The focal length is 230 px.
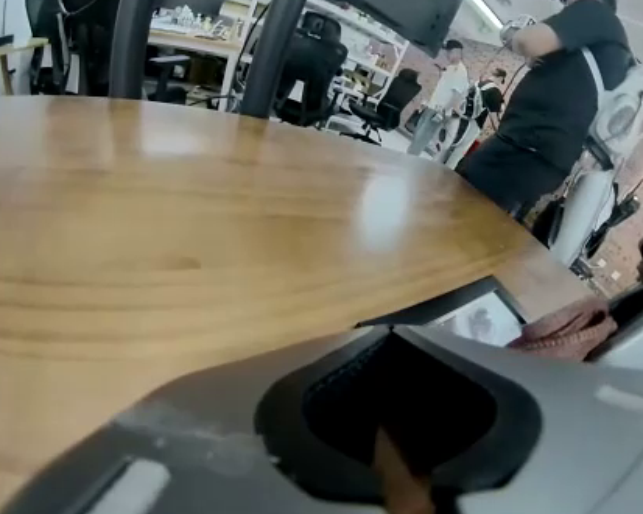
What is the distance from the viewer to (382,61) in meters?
2.492

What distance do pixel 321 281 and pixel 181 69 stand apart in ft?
10.198

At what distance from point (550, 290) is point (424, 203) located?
0.693 ft

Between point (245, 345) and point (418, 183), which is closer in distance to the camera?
point (245, 345)

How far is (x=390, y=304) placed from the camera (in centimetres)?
15.4

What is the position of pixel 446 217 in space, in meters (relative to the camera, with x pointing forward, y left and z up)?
(0.275, -0.162, 0.048)

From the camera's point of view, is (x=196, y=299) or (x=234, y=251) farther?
(x=234, y=251)

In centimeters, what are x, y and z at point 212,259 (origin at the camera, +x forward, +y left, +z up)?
(14.2, 6.5, -0.3)

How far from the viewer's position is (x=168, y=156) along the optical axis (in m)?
0.194

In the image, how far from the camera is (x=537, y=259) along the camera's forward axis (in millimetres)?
276

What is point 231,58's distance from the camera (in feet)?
4.286

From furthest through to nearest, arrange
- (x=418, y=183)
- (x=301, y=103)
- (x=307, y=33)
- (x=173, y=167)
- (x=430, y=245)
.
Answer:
(x=301, y=103)
(x=307, y=33)
(x=418, y=183)
(x=430, y=245)
(x=173, y=167)

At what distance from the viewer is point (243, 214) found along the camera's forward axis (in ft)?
0.576

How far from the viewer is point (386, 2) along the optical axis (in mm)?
289

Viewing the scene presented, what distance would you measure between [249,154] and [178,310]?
182mm

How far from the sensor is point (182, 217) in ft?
0.511

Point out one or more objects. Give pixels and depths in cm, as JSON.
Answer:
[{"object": "cloth", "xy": [561, 329], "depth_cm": 9.0}]

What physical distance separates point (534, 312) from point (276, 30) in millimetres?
484
